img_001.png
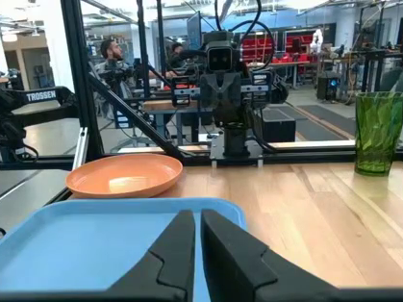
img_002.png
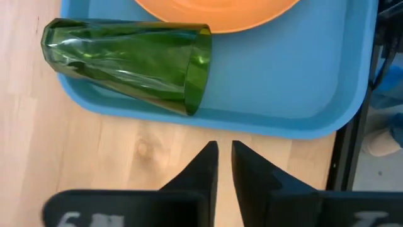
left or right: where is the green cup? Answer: left
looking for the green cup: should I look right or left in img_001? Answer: right
